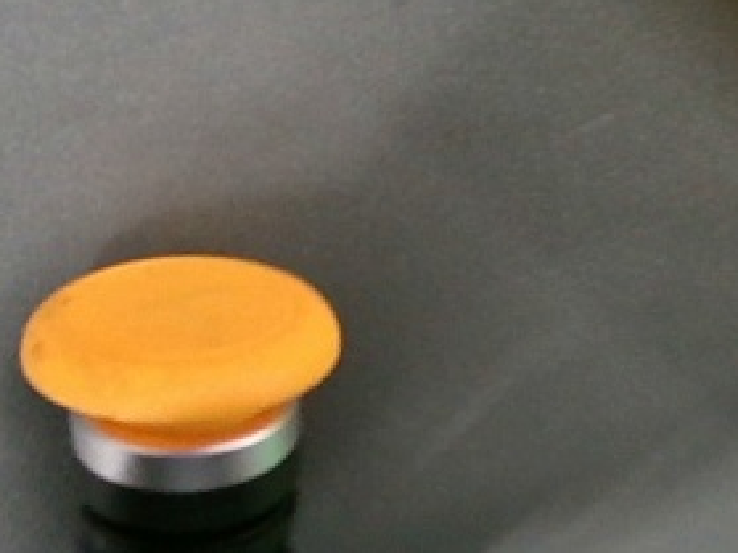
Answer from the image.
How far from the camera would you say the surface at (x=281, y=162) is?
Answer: Approximately 13.9 cm.
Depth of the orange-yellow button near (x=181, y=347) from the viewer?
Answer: Somewhere near 11.9 cm.
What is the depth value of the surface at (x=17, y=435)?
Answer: Close to 14.6 cm.
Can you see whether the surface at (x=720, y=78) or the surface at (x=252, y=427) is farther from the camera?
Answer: Looks like the surface at (x=720, y=78).
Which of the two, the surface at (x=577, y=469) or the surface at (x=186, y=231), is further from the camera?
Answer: I think the surface at (x=577, y=469).
